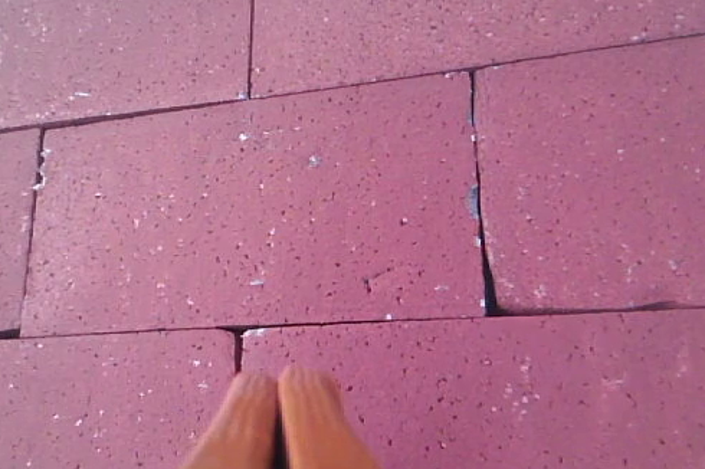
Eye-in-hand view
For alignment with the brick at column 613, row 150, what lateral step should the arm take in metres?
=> It's 0.144 m right.
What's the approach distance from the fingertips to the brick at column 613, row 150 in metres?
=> Estimated 0.197 m.
